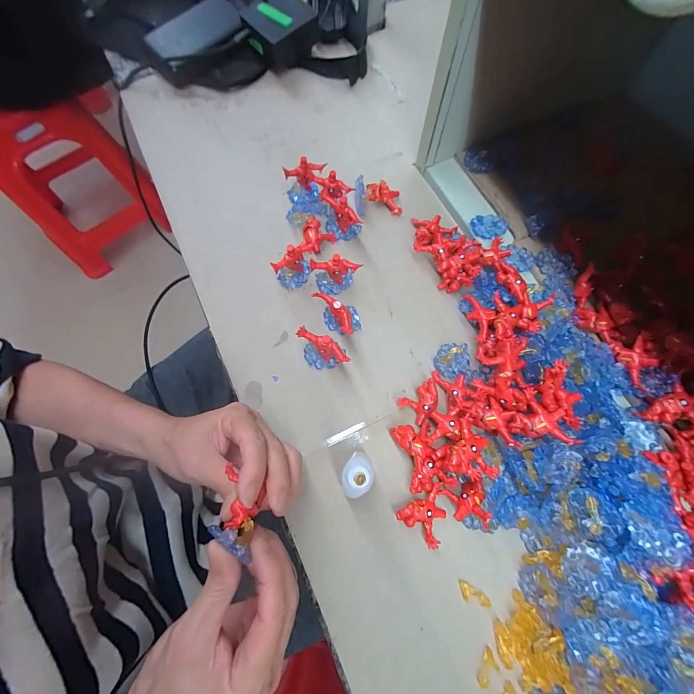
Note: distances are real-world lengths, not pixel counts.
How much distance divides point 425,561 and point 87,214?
1546 millimetres

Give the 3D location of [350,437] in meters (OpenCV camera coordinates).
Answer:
(0.003, 0.082, 0.300)

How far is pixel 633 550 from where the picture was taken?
0.784 feet

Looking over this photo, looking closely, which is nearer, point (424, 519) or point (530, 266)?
point (424, 519)

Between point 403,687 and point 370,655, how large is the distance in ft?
0.100

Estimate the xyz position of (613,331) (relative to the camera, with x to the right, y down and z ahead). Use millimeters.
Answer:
(247, -14, 308)

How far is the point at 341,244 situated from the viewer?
369mm

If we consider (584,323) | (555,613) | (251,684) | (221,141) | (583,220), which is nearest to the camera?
(251,684)

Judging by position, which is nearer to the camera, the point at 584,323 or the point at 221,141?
the point at 584,323

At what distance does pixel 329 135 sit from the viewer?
0.431 meters

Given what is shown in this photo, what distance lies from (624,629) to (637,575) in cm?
3.6

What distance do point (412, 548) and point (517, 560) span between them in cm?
8.5

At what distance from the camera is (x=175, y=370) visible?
502 millimetres

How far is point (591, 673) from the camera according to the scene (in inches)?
8.85

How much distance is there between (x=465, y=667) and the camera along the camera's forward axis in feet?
0.805

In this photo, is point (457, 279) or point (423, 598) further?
point (457, 279)

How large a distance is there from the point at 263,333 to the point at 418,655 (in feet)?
0.961

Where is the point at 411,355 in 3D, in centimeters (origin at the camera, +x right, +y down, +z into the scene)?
(6.3, 0.9, 32.6)

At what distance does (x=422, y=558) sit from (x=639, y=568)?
0.153 metres

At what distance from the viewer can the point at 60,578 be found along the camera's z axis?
206mm

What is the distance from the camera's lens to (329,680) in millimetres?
718

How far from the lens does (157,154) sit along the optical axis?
0.415 m

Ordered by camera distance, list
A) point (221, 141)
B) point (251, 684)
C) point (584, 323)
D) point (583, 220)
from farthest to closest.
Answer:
point (221, 141) → point (583, 220) → point (584, 323) → point (251, 684)
